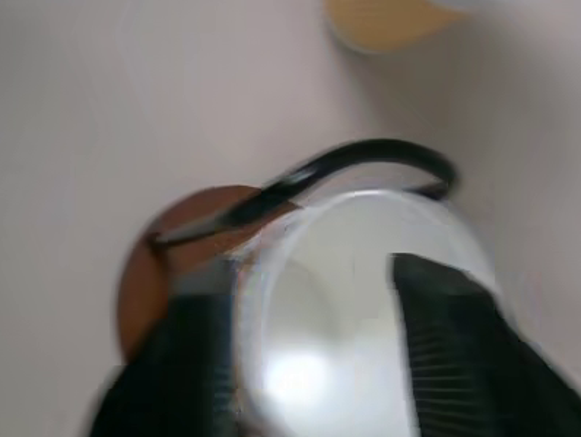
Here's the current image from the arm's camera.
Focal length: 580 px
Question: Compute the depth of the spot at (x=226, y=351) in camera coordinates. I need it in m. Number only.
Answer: 0.073

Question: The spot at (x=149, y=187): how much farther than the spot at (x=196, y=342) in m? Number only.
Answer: 0.168

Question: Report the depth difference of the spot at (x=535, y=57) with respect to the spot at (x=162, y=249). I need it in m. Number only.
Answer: 0.115

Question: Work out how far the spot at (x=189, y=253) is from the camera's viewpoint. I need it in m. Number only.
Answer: 0.238

